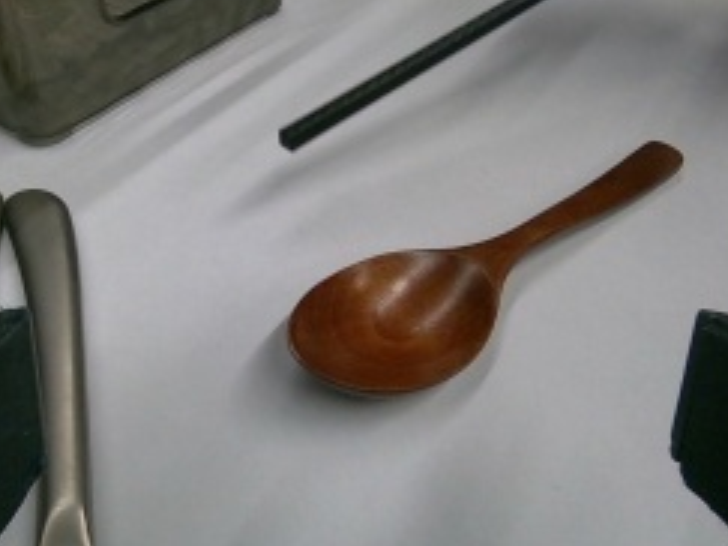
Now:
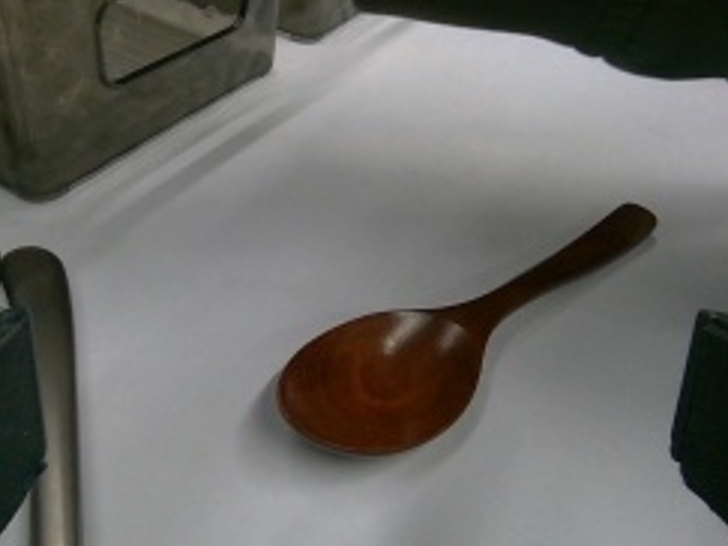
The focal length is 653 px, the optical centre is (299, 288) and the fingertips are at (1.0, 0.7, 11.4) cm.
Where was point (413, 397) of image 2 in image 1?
[427, 338]
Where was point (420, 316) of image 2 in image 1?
[435, 256]
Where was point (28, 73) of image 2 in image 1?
[26, 10]
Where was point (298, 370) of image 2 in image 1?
[308, 310]
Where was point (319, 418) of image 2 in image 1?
[331, 358]
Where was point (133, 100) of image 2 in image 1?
[136, 39]
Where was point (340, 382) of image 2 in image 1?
[351, 323]
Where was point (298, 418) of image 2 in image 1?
[309, 358]
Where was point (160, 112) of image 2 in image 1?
[165, 52]
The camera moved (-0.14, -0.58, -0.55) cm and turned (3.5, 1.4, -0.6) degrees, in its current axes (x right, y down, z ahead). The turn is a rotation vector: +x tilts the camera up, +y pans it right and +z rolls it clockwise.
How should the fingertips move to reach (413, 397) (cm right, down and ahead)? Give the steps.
Same point in image 1: (427, 338)
Lens distortion: small
With the camera's turn undone = (427, 338) rotated by (-3.5, -1.4, 0.6) degrees = (411, 379)
Parallax in y = 379 - 397 = -18 px
Pixels from centre = 379 - 288 = 91 px
Depth = (focal length * move down - pixels from centre * move ahead) / parallax = (653 * (-0.58) - 91 * (-0.55)) / (-18) = (-378.74 - (-50.05)) / (-18) = -328.69 / (-18) = 18.3 cm
Right of the camera = (x - centre x) * depth / focal length = (413 - 299) * 18.3 / 653 = 3.2 cm
Down from the camera = (y - centre y) * depth / focal length = (397 - 288) * 18.3 / 653 = 3.1 cm
From the fingertips = (right, down, depth) - fingertips = (3.2, 3.1, 18.3) - (1.0, 0.7, 11.4) = (2.2, 2.4, 6.9) cm
Between the fingers? no
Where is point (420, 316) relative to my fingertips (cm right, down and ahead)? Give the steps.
Same point in image 1: (435, 256)
Lens distortion: small
With the camera's turn undone = (435, 256) rotated by (-3.5, -1.4, 0.6) degrees = (418, 297)
Parallax in y = 297 - 316 = -19 px
Pixels from centre = 297 - 288 = 9 px
Depth = (focal length * move down - pixels from centre * move ahead) / parallax = (653 * (-0.58) - 9 * (-0.55)) / (-19) = (-378.74 - (-4.95)) / (-19) = -373.79 / (-19) = 19.7 cm
Right of the camera = (x - centre x) * depth / focal length = (420 - 299) * 19.7 / 653 = 3.7 cm
Down from the camera = (y - centre y) * depth / focal length = (316 - 288) * 19.7 / 653 = 0.8 cm
From the fingertips = (right, down, depth) - fingertips = (3.7, 0.8, 19.7) - (1.0, 0.7, 11.4) = (2.7, 0.1, 8.3) cm
Between the fingers? no
